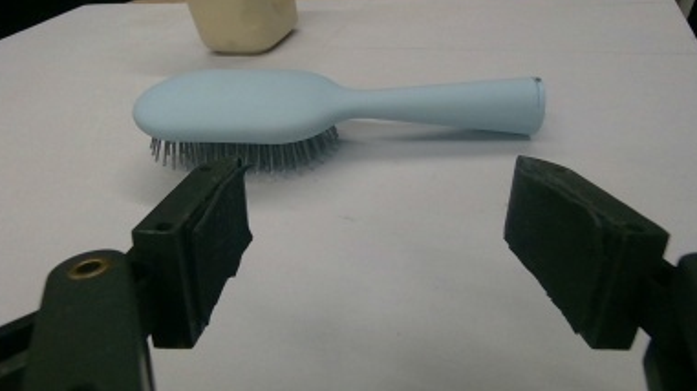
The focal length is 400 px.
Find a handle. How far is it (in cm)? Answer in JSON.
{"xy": [487, 105], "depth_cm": 20.6}
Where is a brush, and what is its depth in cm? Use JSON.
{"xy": [260, 116], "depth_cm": 20.1}
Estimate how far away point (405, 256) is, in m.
0.169
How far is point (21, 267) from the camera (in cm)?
19.5
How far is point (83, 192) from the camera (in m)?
0.236
